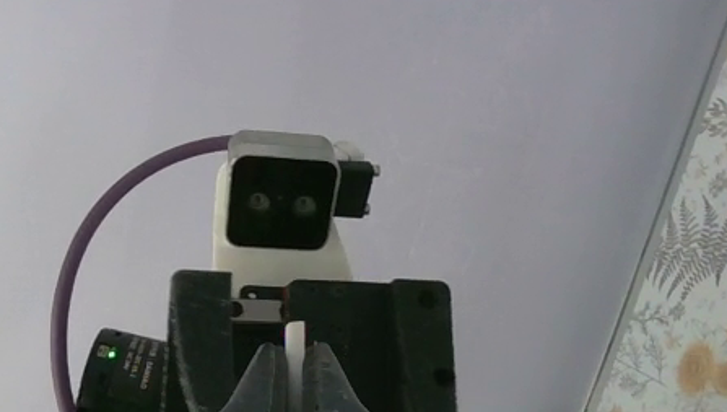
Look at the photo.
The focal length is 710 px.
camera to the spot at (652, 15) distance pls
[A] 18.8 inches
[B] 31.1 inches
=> B
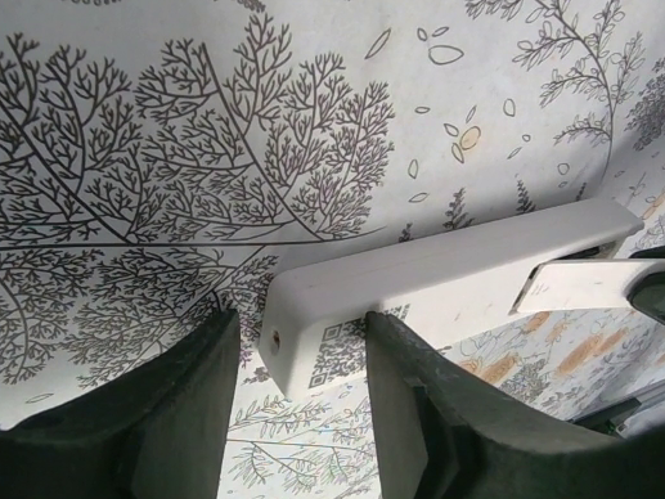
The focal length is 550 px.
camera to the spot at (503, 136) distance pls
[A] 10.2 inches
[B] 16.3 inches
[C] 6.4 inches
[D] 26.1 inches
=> C
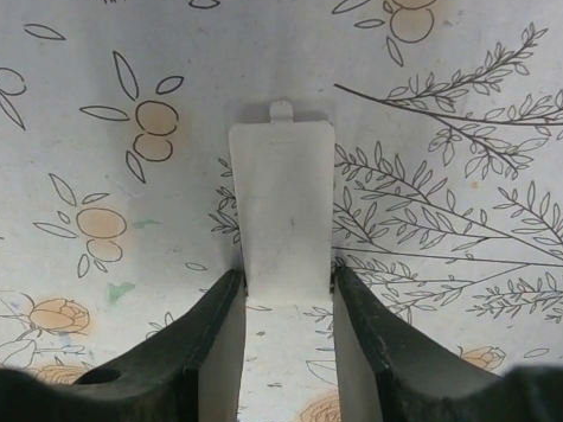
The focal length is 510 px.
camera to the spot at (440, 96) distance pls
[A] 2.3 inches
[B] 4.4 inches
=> B
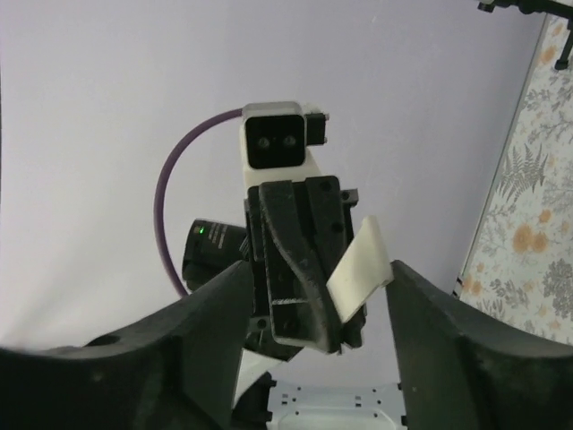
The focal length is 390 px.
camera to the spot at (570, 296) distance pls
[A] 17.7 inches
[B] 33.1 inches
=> A
